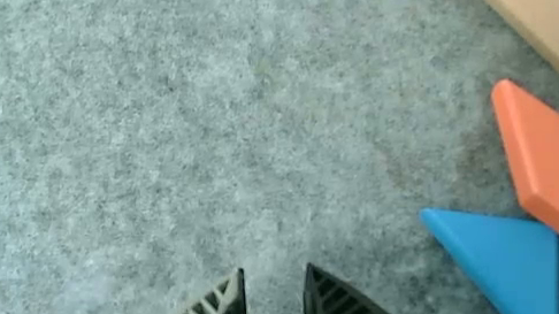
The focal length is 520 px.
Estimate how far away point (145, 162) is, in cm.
14.1
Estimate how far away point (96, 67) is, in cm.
14.7
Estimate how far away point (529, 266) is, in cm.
12.1
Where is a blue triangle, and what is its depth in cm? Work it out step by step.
Location: (510, 276)
Edges: (483, 291), (553, 231)
Apparent size = √((553 - 483)² + (291 - 231)²) = 92 px
Real size ≈ 2.2 cm
Distance from the camera = focal length × real size / apparent size = 520 × 2.2 / 92 = 12.4 cm
